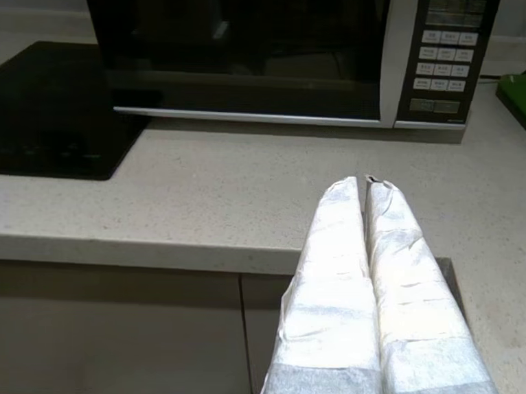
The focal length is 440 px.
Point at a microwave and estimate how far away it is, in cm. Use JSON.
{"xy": [289, 45], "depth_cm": 54.6}
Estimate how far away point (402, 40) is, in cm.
51.5
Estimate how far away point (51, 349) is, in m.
0.64
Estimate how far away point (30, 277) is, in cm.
53.1
